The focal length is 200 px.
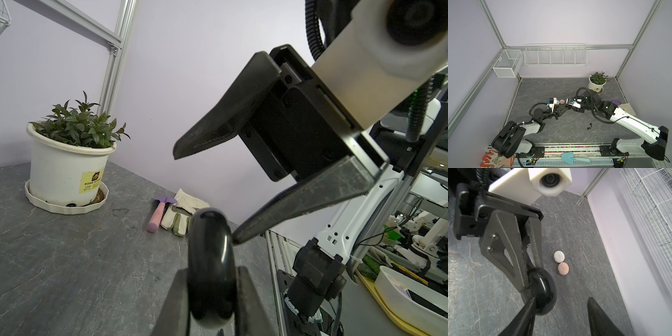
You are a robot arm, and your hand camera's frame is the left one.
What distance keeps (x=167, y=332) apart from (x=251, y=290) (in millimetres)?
33

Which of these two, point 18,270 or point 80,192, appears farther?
point 80,192

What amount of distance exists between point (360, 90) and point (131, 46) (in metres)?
0.806

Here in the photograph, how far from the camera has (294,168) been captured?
0.142 m

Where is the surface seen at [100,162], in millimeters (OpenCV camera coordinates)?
(-274, -10, 423)

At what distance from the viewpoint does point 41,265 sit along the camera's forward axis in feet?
0.945

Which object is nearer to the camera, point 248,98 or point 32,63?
point 248,98

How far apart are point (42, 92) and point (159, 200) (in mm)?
420

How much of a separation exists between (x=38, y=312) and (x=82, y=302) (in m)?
0.049

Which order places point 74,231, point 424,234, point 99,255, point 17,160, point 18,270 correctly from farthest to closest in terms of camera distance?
point 424,234
point 17,160
point 74,231
point 99,255
point 18,270

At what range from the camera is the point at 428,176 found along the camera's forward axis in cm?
64.9

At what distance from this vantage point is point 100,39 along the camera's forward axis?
625 mm

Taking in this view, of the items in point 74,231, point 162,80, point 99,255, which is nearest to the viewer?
point 99,255

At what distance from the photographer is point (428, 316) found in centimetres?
55.5

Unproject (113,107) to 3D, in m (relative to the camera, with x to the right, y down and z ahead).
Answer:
(-0.428, -0.220, 0.743)

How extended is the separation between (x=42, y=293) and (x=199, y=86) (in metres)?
0.639

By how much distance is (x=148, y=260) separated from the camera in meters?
0.391

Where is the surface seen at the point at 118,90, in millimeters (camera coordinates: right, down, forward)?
(-401, -277, 732)

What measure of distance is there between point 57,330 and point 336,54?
1.247 feet

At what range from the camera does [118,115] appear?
2.447 feet

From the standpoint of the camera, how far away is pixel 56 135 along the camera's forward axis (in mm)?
358

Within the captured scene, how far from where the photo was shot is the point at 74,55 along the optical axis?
0.558 metres

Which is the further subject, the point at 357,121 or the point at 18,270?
the point at 18,270
